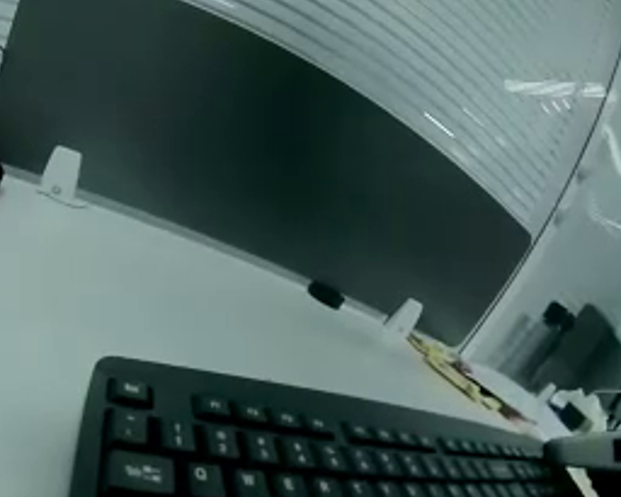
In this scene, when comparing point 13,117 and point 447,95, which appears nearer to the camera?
point 13,117

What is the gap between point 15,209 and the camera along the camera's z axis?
26.8 cm

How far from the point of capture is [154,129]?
1.260 ft

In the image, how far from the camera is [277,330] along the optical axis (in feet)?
1.126

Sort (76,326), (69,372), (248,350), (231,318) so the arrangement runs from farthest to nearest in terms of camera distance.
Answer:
(231,318)
(248,350)
(76,326)
(69,372)

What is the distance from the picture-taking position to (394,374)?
42.1 cm

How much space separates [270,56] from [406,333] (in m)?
0.438

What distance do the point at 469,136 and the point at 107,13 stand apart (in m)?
0.503

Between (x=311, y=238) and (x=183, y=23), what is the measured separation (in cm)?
29.7

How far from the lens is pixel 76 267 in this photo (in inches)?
9.36

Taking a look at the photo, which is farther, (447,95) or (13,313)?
(447,95)

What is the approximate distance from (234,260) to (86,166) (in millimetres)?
213

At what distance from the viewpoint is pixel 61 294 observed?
198mm

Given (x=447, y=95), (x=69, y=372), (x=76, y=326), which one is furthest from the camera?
(x=447, y=95)

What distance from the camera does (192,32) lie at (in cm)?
36.9

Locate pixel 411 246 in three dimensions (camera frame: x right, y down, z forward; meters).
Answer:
(0.144, -0.005, 0.565)

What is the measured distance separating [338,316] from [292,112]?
0.844 ft

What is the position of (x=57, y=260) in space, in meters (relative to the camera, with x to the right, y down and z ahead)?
(-0.187, 0.002, 0.232)

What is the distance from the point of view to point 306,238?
19.70 inches

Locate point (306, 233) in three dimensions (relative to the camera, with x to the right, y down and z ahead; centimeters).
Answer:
(-0.4, -1.9, 49.8)

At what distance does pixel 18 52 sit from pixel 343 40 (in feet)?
1.232

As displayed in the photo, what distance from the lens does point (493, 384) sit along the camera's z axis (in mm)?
637

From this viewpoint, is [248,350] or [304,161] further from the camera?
[304,161]
